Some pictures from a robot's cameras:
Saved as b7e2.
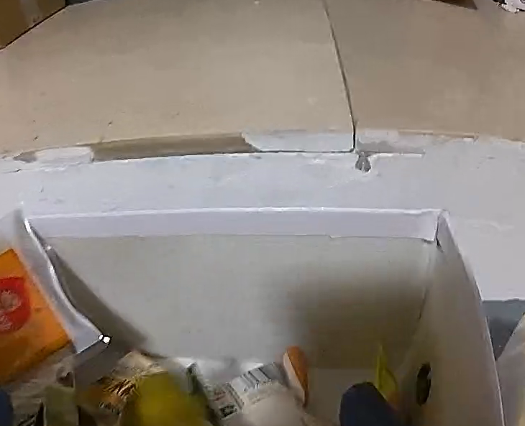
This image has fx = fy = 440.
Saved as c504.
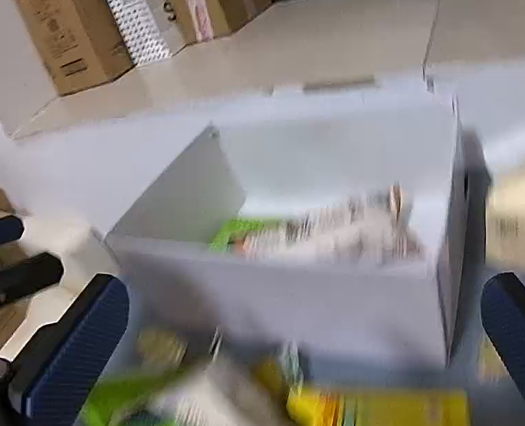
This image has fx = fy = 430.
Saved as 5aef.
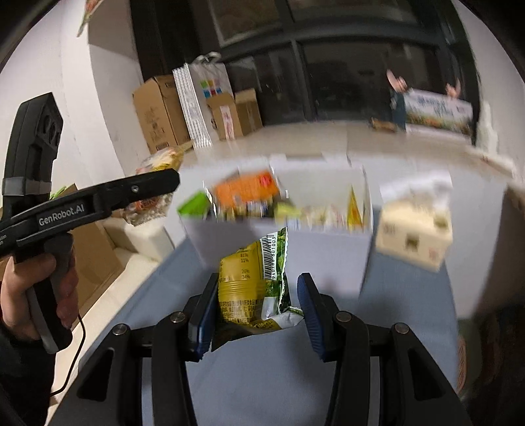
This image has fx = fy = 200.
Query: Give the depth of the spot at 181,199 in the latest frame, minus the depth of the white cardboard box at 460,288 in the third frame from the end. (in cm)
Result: 53.0 cm
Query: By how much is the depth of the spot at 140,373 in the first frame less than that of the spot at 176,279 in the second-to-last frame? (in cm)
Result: 11.6 cm
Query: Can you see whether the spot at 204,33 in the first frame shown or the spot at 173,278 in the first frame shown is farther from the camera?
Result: the spot at 204,33 in the first frame shown
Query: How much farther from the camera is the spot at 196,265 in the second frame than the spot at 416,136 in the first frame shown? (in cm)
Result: 11.0 cm
